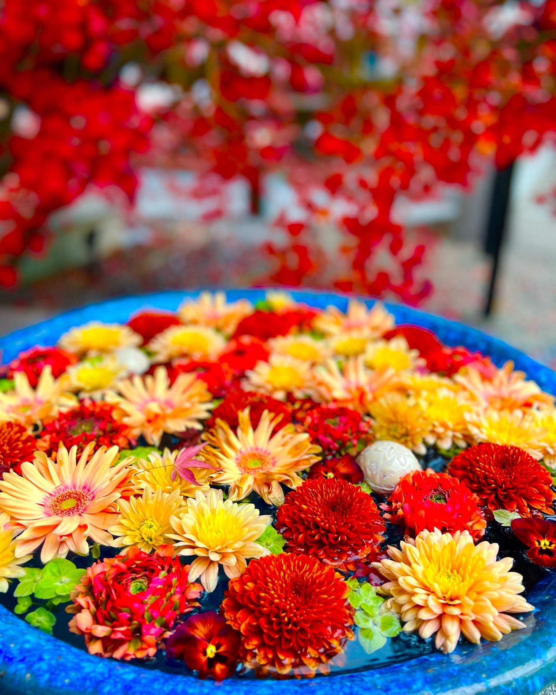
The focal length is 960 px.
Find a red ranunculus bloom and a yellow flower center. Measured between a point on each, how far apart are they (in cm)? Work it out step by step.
Red ranunculus bloom: pixel (131, 603), depth ≈ 45.3 cm
Yellow flower center: pixel (100, 338), depth ≈ 73.6 cm
Gap across the image ≈ 14.5 cm
Depth gap = 73.6 - 45.3 = 28.3 cm
Distance = √(gap across the image² + depth gap²) = √(14.5² + 28.3²) = 31.8 cm
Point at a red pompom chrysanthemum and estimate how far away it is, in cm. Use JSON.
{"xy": [289, 614], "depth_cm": 44.2}
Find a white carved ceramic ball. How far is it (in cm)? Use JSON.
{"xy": [386, 465], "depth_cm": 54.8}
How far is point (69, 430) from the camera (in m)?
0.590
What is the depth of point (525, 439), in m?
0.577
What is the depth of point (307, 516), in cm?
49.7
